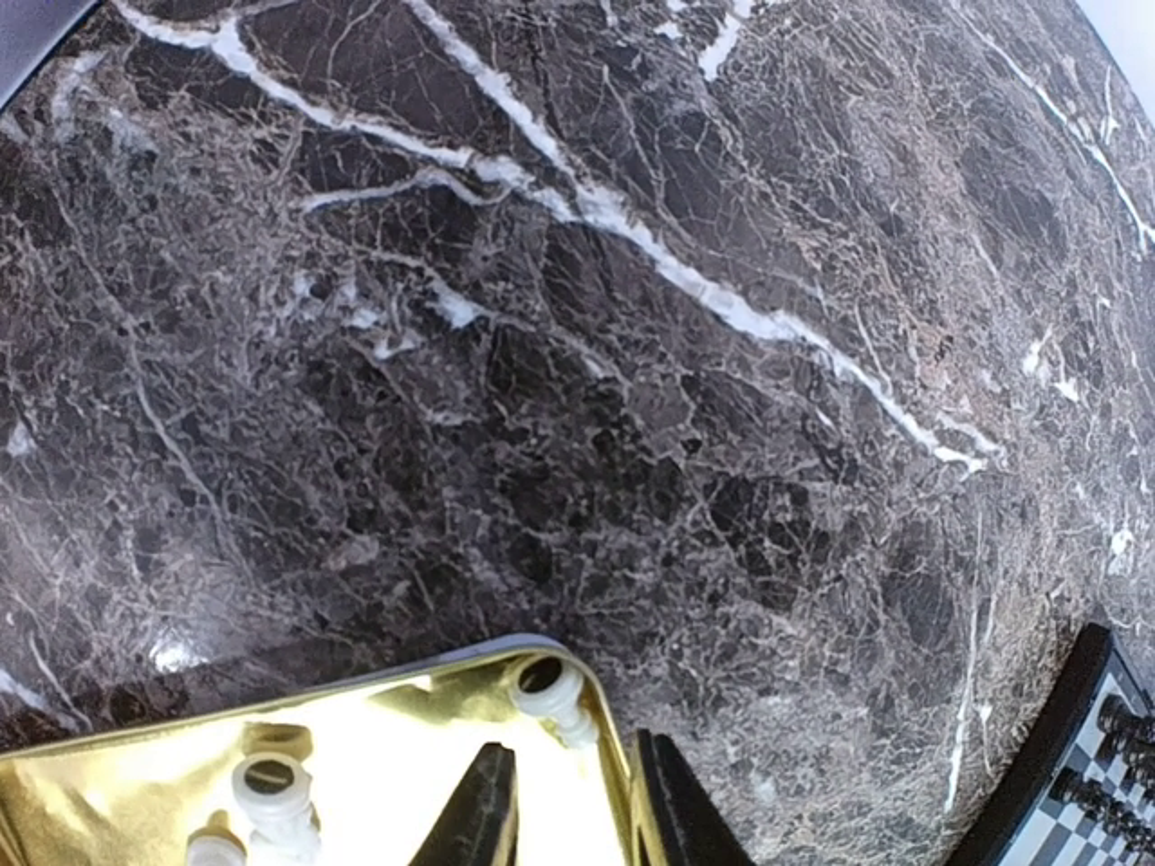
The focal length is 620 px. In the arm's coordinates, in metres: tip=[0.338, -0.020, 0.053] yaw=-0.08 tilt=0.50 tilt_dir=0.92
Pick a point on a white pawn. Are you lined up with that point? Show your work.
White pawn: at (547, 686)
Going straight down, the gripper lands at: (541, 704)
Error right in the image ~ 0.002 m
Error up in the image ~ 0.003 m
Image right, in the arm's axes = (cos(yaw), sin(yaw)) = (cos(-0.08), sin(-0.08)) = (0.997, -0.080)
Image up, in the arm's axes = (-sin(yaw), cos(yaw)) = (0.080, 0.997)
Move = error right * image right + error up * image up = 0.002 * (0.997, -0.080) + 0.003 * (0.080, 0.997) = (0.002, 0.003) m
New position = tip + move = (0.338, -0.020) + (0.002, 0.003) = (0.340, -0.017) m
Distance to move = sqrt(0.002**2 + 0.003**2) = 0.004 m
Lined up (within 0.02 m)? 0.004 < 0.02, so yes
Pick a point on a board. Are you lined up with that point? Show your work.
Board: at (1029, 825)
Going straight down, the gripper lands at: (541, 704)
Error right in the image ~ 0.199 m
Error up in the image ~ -0.110 m
Image right, in the arm's axes = (cos(yaw), sin(yaw)) = (cos(-0.08), sin(-0.08)) = (0.997, -0.080)
Image up, in the arm's axes = (-sin(yaw), cos(yaw)) = (0.080, 0.997)
Move = error right * image right + error up * image up = 0.199 * (0.997, -0.080) + (-0.110) * (0.080, 0.997) = (0.190, -0.126) m
New position = tip + move = (0.338, -0.020) + (0.190, -0.126) = (0.528, -0.146) m
Distance to move = sqrt(0.190**2 + (-0.126)**2) = 0.228 m
Lined up (within 0.02 m)? 0.228 >= 0.02, so no
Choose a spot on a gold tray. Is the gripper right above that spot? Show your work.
Gold tray: at (387, 740)
Going straight down, the gripper lands at: (541, 704)
Error right in the image ~ -0.032 m
Error up in the image ~ -0.012 m
Image right, in the arm's axes = (cos(yaw), sin(yaw)) = (cos(-0.08), sin(-0.08)) = (0.997, -0.080)
Image up, in the arm's axes = (-sin(yaw), cos(yaw)) = (0.080, 0.997)
Move = error right * image right + error up * image up = -0.032 * (0.997, -0.080) + (-0.012) * (0.080, 0.997) = (-0.033, -0.009) m
New position = tip + move = (0.338, -0.020) + (-0.033, -0.009) = (0.305, -0.029) m
Distance to move = sqrt((-0.033)**2 + (-0.009)**2) = 0.034 m
Lined up (within 0.02 m)? 0.034 >= 0.02, so no
